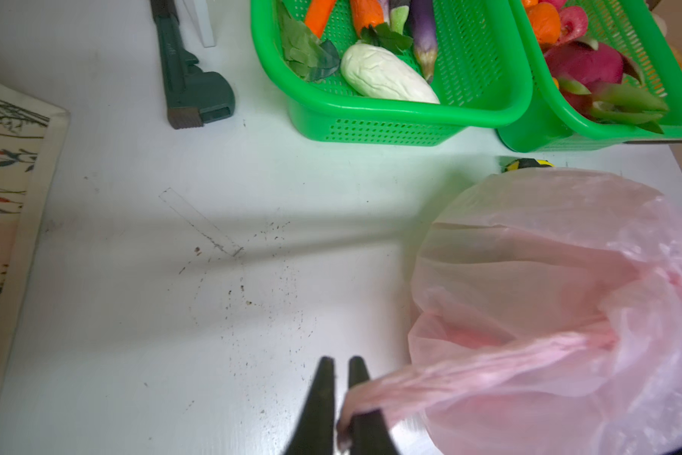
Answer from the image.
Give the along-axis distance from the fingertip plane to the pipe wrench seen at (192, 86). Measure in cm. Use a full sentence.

The axial distance from the jaws to the pipe wrench seen at (192, 86) is 20.9 cm.

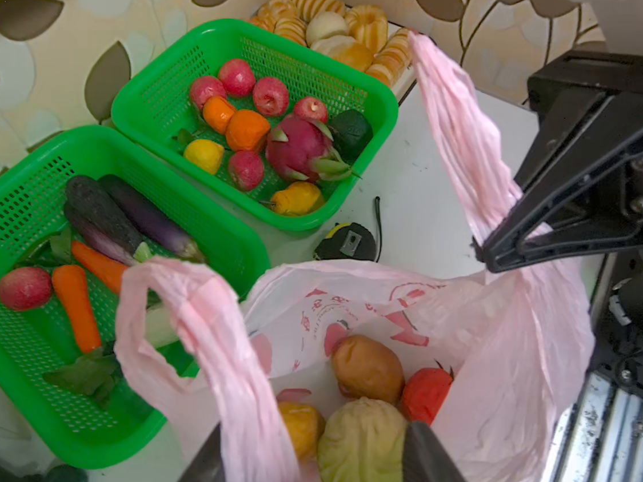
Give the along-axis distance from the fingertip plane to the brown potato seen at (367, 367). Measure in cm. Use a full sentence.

The axial distance from the jaws to the brown potato seen at (367, 367) is 22.8 cm.

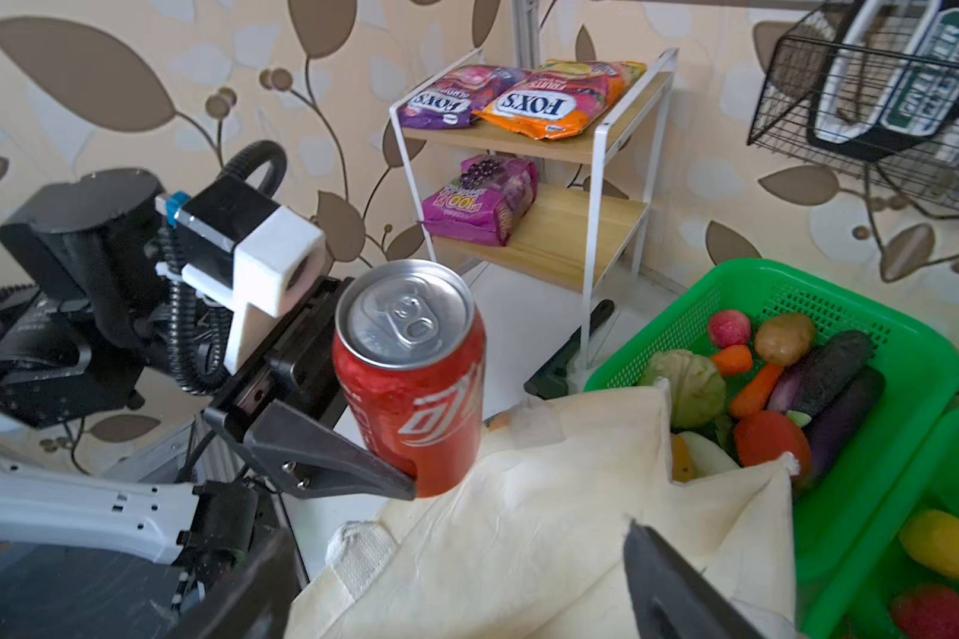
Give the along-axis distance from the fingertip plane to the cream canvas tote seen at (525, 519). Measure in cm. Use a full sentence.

The axial distance from the jaws to the cream canvas tote seen at (525, 519) is 18.2 cm.

